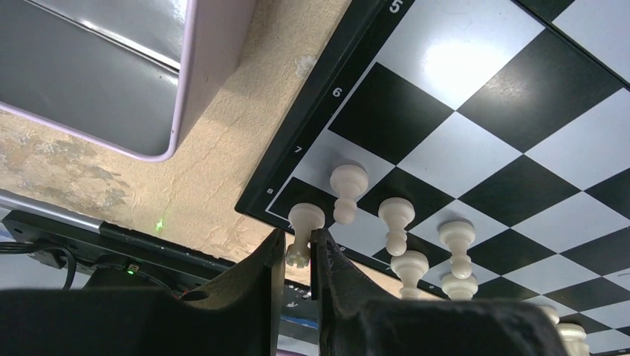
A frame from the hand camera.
[request] Which is nearest the camera out of the spot at pixel (102, 114) and the white rook at pixel (304, 218)? Reply in plain English.
[reply] It looks like the spot at pixel (102, 114) is nearer.
[request] Would you say the spot at pixel (74, 294) is behind the spot at pixel (224, 245), depth-wise, from the camera's view? Answer yes or no.
[reply] no
[request] please estimate depth for the spot at pixel (24, 68)
Reply in plain English.
[reply] I'd say 99 mm.
